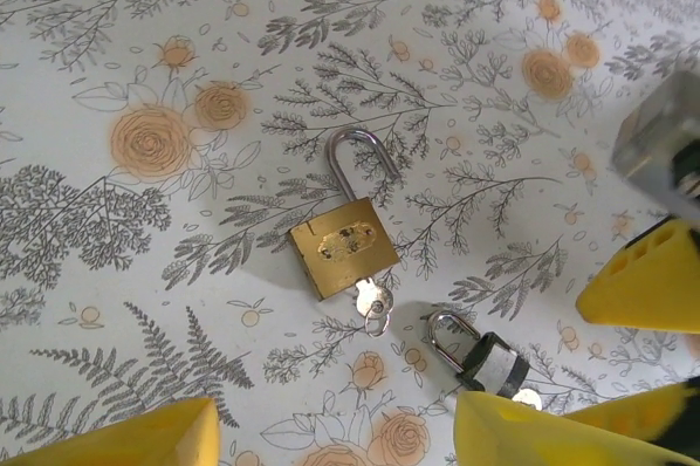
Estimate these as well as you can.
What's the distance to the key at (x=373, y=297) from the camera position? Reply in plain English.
About 24.3 cm.
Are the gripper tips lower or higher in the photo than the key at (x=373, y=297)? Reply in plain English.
In the photo, the gripper tips appear lower than the key at (x=373, y=297).
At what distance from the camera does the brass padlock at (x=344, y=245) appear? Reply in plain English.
Looks like 22.8 cm.
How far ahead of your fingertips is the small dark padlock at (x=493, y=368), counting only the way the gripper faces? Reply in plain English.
The small dark padlock at (x=493, y=368) is 11.6 cm ahead.
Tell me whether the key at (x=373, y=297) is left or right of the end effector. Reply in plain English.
For the key at (x=373, y=297), it's right.
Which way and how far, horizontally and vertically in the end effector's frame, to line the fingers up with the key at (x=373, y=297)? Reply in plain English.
To line the gripper up with the key at (x=373, y=297) in its own frame, it should move 2.1 cm to the right and 5.7 cm down.
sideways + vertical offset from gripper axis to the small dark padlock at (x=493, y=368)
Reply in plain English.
In the end effector's frame, pointing the fingers straight at the small dark padlock at (x=493, y=368) calls for a shift of 8.3 cm to the right and 8.5 cm down.
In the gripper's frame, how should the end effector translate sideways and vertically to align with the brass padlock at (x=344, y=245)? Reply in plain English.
The alignment correction needed for the brass padlock at (x=344, y=245) in the gripper's own frame is 0.5 cm to the right and 2.5 cm down.
